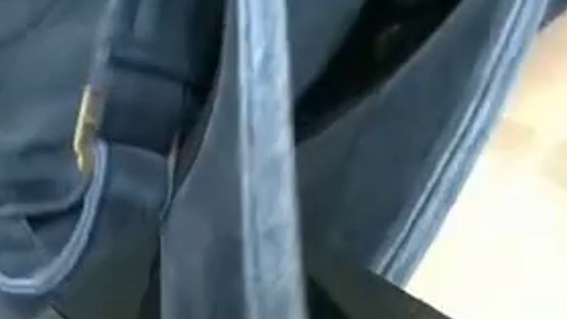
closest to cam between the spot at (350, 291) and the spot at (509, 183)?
I'd say the spot at (350, 291).
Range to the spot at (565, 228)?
Approximately 247 millimetres.
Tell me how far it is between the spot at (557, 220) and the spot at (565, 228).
approx 4 millimetres
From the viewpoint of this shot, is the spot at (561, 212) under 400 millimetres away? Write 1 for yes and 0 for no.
1
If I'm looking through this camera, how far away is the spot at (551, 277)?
252 millimetres from the camera.
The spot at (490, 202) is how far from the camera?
Somewhere near 252 millimetres.
